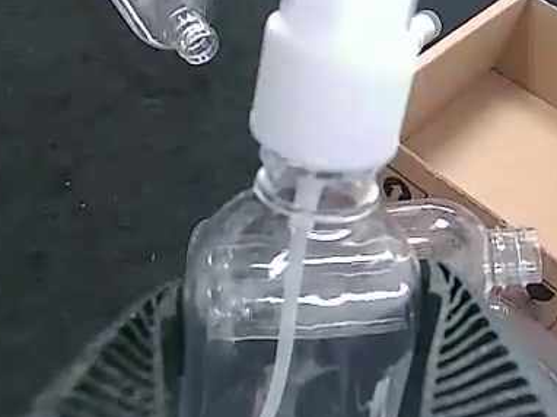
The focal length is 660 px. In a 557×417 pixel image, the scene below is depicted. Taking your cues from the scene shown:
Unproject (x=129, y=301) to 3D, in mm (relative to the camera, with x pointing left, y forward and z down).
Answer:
(51, 234, 32)

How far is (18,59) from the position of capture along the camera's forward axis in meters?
0.289

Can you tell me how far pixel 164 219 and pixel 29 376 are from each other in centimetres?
7.1

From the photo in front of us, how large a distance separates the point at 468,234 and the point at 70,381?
0.446 feet

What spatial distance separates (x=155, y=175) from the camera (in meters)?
0.267

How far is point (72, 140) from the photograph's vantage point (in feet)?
0.884

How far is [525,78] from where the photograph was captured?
33.8 centimetres

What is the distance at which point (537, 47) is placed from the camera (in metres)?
0.325

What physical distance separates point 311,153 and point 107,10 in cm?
24.8

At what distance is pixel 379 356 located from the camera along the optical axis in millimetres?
115

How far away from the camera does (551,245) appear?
11.14 inches

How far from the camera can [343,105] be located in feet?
0.316

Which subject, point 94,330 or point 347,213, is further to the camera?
point 94,330

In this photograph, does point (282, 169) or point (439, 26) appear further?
point (439, 26)

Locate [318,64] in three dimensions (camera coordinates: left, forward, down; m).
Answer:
(-0.006, 0.094, -0.021)

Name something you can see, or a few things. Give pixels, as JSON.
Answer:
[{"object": "clear bottle", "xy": [301, 314]}]

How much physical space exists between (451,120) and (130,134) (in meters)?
0.152

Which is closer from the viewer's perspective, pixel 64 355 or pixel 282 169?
pixel 282 169
